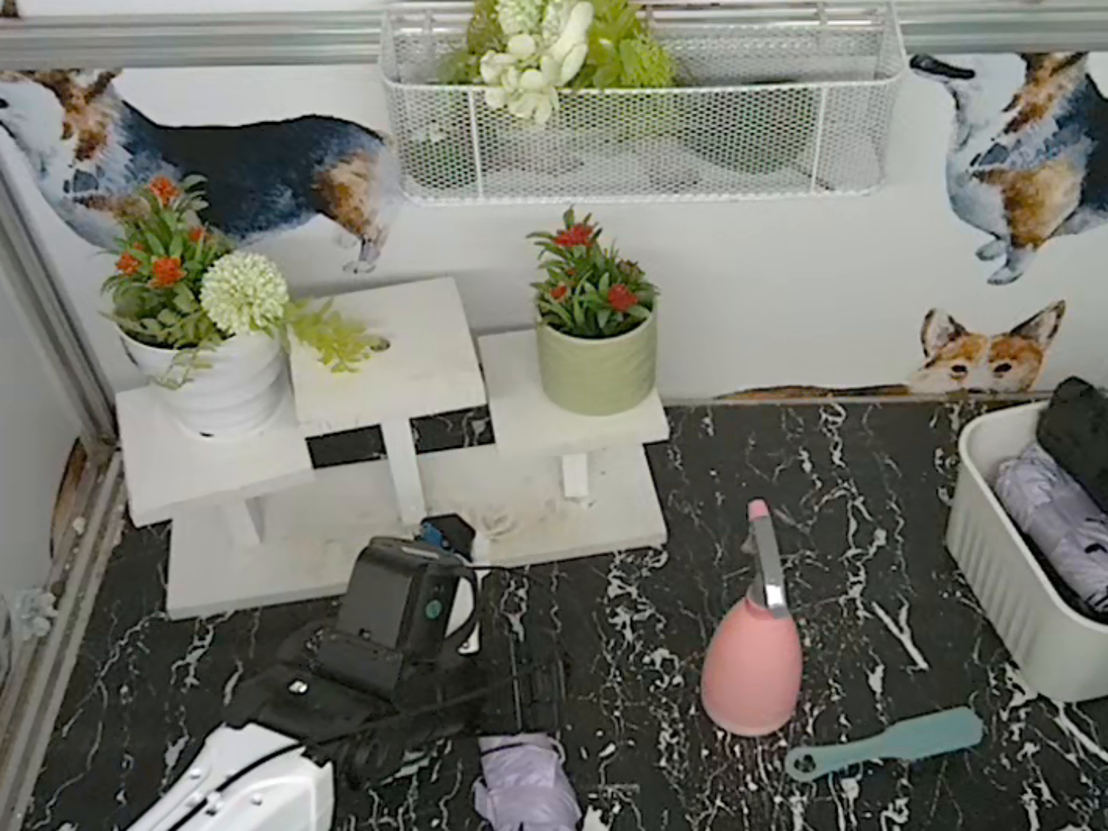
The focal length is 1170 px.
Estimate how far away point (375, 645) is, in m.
0.652
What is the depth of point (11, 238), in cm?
106.5
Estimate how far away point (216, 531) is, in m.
1.115
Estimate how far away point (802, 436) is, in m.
1.225
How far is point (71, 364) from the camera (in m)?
1.179
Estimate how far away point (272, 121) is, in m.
1.021
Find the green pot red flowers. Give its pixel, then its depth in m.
(595, 314), 0.927 m
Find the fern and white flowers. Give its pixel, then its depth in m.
(548, 28), 0.807 m
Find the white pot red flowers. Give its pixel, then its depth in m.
(208, 319), 0.897 m
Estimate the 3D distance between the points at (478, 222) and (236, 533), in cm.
39.5
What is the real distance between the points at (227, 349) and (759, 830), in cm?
56.4
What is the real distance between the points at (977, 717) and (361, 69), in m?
0.743
